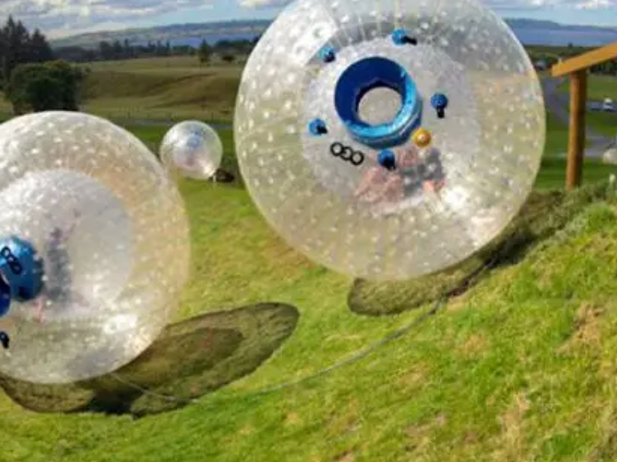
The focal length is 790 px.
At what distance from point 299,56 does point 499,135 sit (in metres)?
2.39

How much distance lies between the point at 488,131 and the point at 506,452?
3.59 meters

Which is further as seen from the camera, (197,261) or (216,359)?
(197,261)

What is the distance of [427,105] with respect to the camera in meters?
8.49

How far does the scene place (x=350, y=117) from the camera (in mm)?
8456

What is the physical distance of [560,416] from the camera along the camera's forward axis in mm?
6895

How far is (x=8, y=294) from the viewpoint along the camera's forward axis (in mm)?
9086

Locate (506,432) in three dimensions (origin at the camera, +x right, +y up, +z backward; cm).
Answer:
(180, -183, -722)

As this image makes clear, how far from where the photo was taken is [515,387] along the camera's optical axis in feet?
25.3

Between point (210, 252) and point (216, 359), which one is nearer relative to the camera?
point (216, 359)

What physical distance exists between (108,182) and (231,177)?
18.6m

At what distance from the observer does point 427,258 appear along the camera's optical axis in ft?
29.7

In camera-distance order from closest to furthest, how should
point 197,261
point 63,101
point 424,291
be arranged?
point 424,291 < point 197,261 < point 63,101

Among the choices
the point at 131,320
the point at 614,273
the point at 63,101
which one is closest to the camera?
the point at 614,273

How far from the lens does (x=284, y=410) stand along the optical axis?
10279 mm

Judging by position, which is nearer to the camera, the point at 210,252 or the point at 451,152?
the point at 451,152

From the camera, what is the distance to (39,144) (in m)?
9.65

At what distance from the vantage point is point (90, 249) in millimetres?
9250

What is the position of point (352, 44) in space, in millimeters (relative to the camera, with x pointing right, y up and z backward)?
(471, 2030, -8670)

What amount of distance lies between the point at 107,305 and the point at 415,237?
147 inches

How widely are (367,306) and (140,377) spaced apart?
4059 millimetres

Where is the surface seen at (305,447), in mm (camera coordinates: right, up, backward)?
(-36, -2489, -9086)

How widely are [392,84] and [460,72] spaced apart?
81 cm
